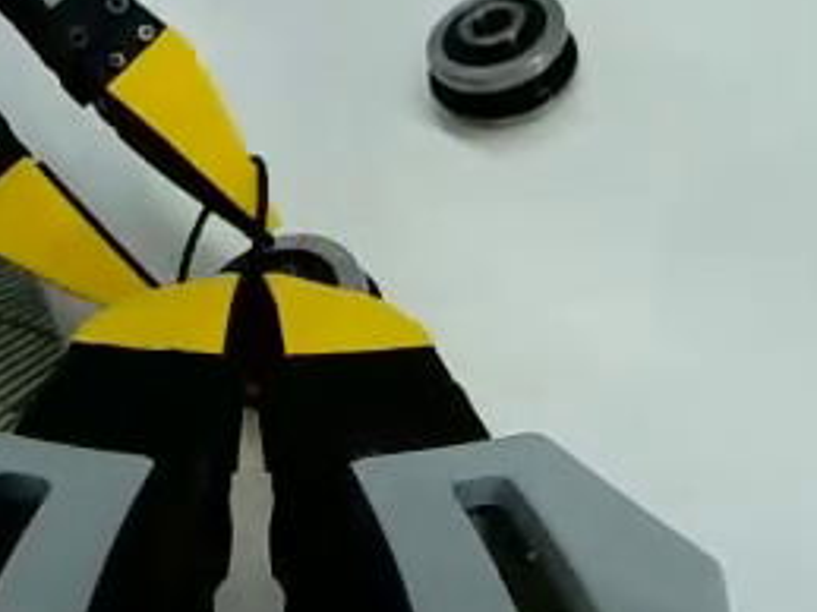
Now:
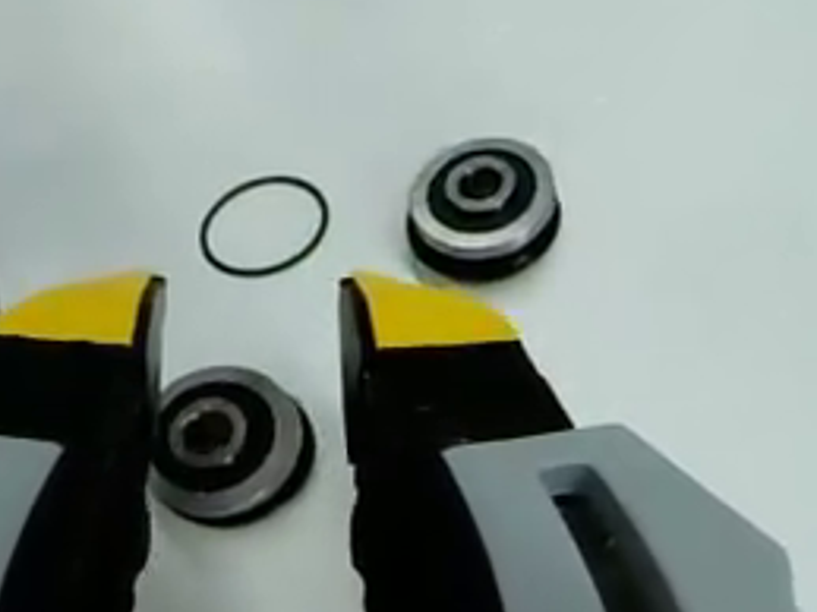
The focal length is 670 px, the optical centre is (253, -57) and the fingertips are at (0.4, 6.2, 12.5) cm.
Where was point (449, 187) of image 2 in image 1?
[462, 32]
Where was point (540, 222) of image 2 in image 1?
[556, 49]
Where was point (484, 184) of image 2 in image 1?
[495, 21]
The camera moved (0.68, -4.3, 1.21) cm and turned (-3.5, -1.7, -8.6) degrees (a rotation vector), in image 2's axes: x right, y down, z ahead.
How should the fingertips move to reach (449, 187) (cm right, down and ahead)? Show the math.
In image 1: (462, 32)
Lens distortion: too large to triangulate
Estimated depth ≈ 17.1 cm
Right of the camera ≈ 5.4 cm
Down from the camera ≈ 6.8 cm
From the fingertips = (right, down, depth) − fingertips = (5.4, 6.8, 17.1) − (0.4, 6.2, 12.5) = (5.0, 0.6, 4.6) cm
Between the fingers? no
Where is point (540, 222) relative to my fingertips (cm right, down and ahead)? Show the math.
In image 1: (556, 49)
Lens distortion: too large to triangulate
Estimated depth ≈ 15.3 cm
Right of the camera ≈ 7.5 cm
Down from the camera ≈ 7.3 cm
From the fingertips = (right, down, depth) − fingertips = (7.5, 7.3, 15.3) − (0.4, 6.2, 12.5) = (7.1, 1.1, 2.8) cm
Between the fingers? no
